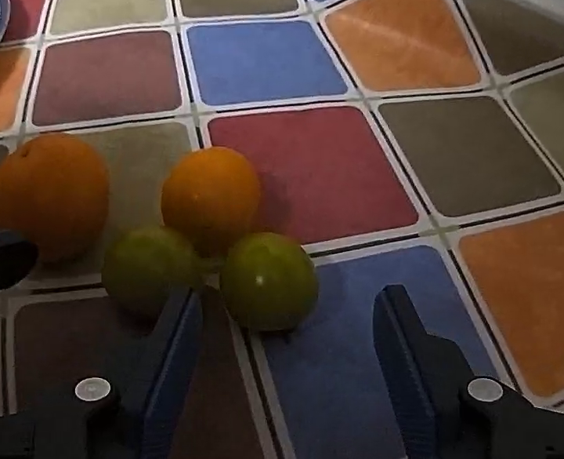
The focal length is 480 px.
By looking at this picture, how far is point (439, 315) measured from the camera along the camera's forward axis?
0.501 ft

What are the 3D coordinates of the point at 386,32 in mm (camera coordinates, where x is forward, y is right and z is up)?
(240, 57, 105)

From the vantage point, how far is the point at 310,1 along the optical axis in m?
0.252

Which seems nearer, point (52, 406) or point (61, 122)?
point (52, 406)

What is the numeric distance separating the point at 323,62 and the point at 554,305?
155mm

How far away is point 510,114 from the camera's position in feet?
0.718

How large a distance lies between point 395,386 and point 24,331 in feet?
0.364

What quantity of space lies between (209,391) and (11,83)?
0.575 feet

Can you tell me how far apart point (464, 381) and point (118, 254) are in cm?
9.4

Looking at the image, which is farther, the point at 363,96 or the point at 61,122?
the point at 363,96

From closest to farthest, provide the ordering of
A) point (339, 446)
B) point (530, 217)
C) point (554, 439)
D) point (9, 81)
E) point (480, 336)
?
point (554, 439)
point (339, 446)
point (480, 336)
point (530, 217)
point (9, 81)

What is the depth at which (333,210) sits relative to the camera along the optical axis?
0.574 feet

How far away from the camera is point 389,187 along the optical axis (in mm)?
184

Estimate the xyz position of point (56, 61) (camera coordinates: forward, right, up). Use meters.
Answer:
(0.215, -0.115, 0.082)

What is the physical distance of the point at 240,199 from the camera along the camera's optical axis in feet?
0.477

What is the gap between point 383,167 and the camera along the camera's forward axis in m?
0.190

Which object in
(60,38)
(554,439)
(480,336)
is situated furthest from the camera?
(60,38)

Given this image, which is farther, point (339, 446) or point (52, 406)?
point (339, 446)

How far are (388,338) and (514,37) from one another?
0.620ft

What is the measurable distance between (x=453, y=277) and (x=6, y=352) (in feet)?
0.492

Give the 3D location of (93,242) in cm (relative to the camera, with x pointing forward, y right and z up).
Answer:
(15.2, -6.2, -0.5)

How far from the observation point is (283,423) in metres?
0.129

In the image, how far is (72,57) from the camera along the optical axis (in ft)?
0.714
